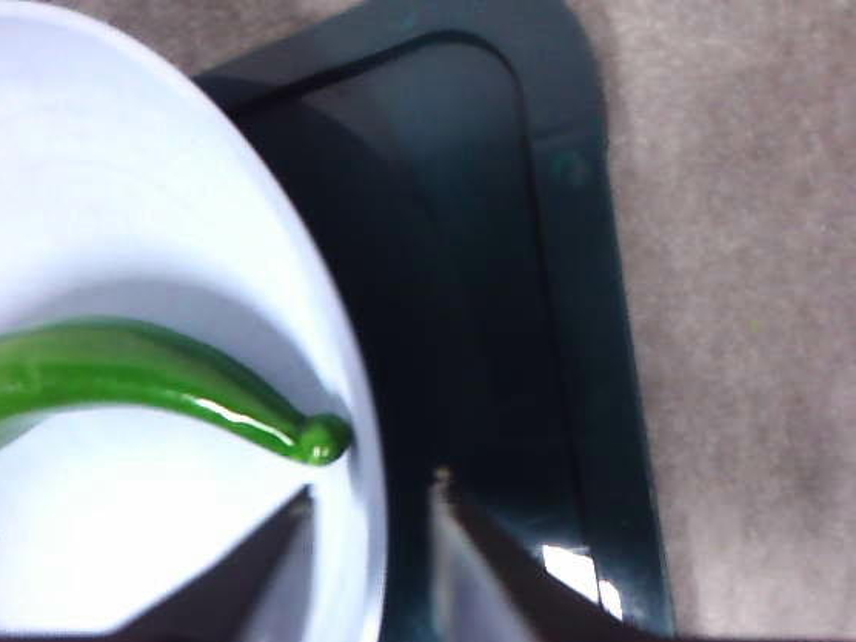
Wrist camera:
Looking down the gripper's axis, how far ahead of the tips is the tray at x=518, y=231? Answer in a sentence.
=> To be level with the tray at x=518, y=231, the gripper must still advance 1.4 cm.
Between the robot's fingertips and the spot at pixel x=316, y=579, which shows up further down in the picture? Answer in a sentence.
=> In the picture, the spot at pixel x=316, y=579 appears further down.
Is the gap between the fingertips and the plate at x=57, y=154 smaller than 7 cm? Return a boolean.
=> false
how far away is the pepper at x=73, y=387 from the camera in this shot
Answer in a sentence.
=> The depth of the pepper at x=73, y=387 is 14.3 cm.
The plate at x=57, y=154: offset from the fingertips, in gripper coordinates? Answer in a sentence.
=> Using the gripper's own axes, the move from the fingertips to the plate at x=57, y=154 is 7.1 cm left, 6.0 cm up and 4.9 cm forward.
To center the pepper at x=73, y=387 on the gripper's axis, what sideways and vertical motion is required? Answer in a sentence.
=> In its own frame, the gripper should go toward the pepper at x=73, y=387 by 6.2 cm left and 1.7 cm up.
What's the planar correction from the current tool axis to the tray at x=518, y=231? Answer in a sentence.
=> In gripper coordinates, pointing the fingers straight at the tray at x=518, y=231 calls for a shift of 2.7 cm right and 4.9 cm up.
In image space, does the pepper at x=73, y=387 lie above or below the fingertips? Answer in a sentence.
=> In the picture, the pepper at x=73, y=387 is above the fingertips.
